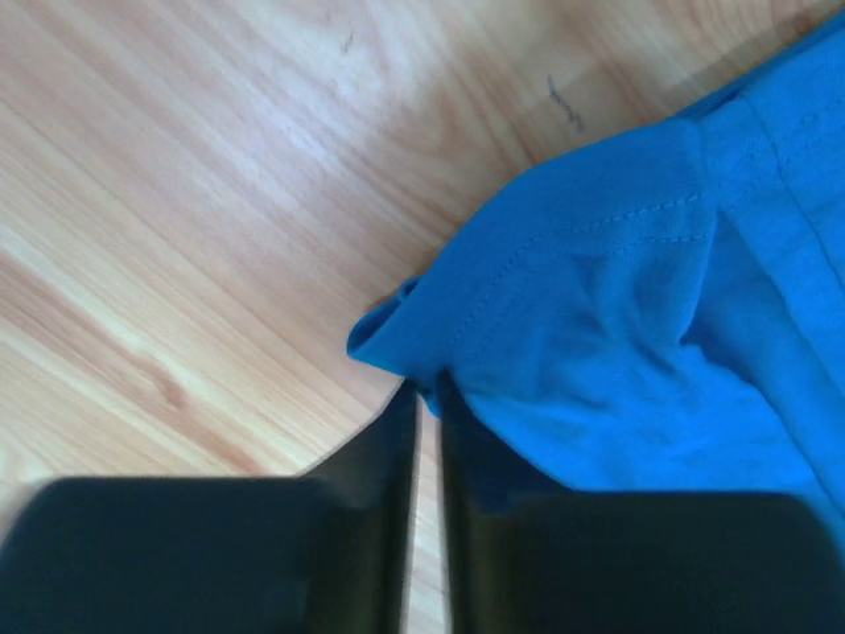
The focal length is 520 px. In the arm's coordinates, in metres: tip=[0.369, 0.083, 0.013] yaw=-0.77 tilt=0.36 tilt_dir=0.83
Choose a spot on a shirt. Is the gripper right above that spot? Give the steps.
Shirt: pixel (621, 317)
Spot straight below the gripper: (427, 384)
Error right in the picture ≈ 0.049 m
Error up in the picture ≈ 0.027 m
Picture right, in the arm's axes = (cos(yaw), sin(yaw)) = (cos(-0.77), sin(-0.77)) = (0.718, -0.696)
Picture up, in the arm's axes = (-sin(yaw), cos(yaw)) = (0.696, 0.718)
Move = error right · picture right + error up · picture up = 0.049 · (0.718, -0.696) + 0.027 · (0.696, 0.718) = (0.054, -0.015) m
Goal = tip + move = (0.369, 0.083) + (0.054, -0.015) = (0.423, 0.068) m
Length of the move = √(0.054² + (-0.015)²) = 0.056 m
Lined up (within 0.02 m)? 0.056 ≥ 0.02, so no
